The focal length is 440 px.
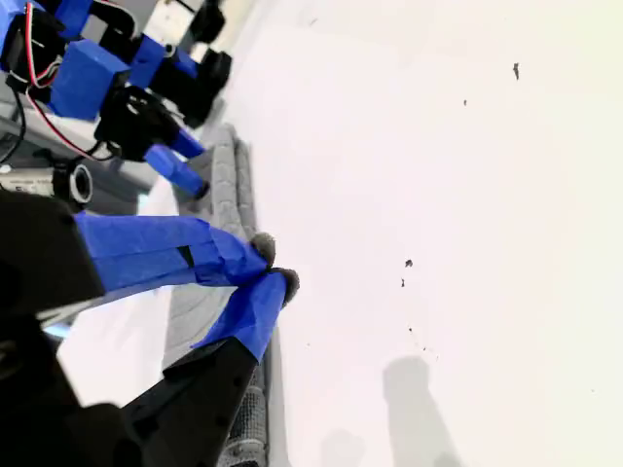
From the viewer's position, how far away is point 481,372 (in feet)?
0.44

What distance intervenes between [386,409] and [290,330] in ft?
0.25

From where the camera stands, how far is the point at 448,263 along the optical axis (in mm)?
161

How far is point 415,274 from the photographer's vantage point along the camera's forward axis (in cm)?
17.1

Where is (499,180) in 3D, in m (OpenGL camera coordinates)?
(0.066, 0.019, -0.157)

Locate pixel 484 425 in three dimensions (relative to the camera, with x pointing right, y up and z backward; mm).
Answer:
(49, -56, -128)

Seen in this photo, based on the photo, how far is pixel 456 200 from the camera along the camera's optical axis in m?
0.17

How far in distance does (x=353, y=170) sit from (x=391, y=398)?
0.12 meters

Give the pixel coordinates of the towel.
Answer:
(231, 186)

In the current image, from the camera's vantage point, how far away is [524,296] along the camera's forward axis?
5.27 inches

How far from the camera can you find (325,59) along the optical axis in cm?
32.8

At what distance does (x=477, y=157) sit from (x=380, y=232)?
5.2cm

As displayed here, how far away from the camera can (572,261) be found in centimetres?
12.7

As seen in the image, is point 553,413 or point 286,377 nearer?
point 553,413

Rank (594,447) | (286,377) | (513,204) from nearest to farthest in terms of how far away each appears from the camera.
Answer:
(594,447) < (513,204) < (286,377)

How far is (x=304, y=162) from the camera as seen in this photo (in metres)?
0.28

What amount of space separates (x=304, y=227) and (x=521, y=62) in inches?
5.25
